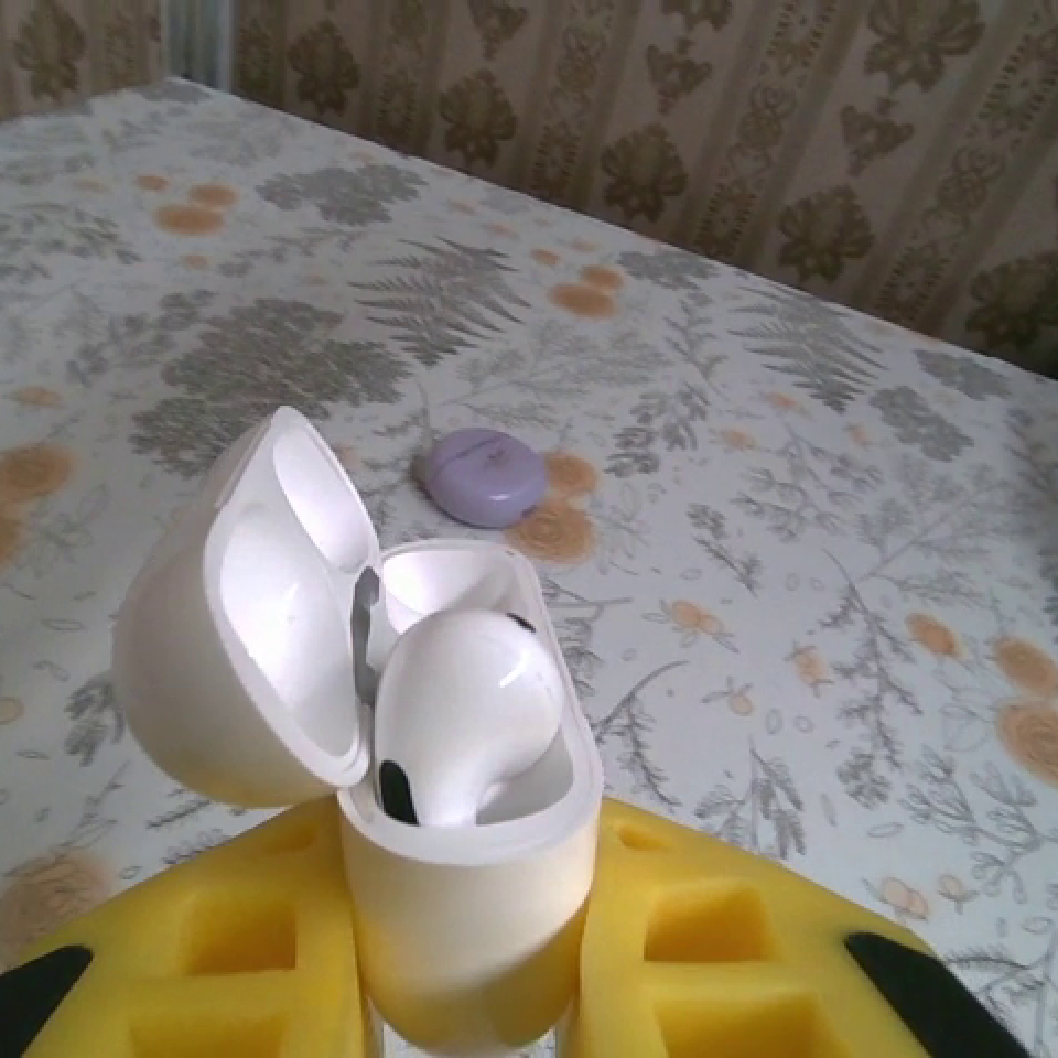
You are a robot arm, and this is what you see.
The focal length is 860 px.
I'd like to know the distance between the earbuds at (x=466, y=706) and the charging case at (x=466, y=880). Use a full sentence. The segment joining the earbuds and the charging case has a length of 0.013 metres.
Quick check: how far is the flat round purple disc at (x=488, y=474) from the flowered tabletop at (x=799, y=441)? Use a full sentence. The straight-line distance between the flat round purple disc and the flowered tabletop is 0.194 metres.
Quick check: the flat round purple disc wider than 0.12 metres? Nope
I want to know how far the flat round purple disc is from the camera. Use a full sentence. From where the picture was taken, the flat round purple disc is about 0.341 metres away.
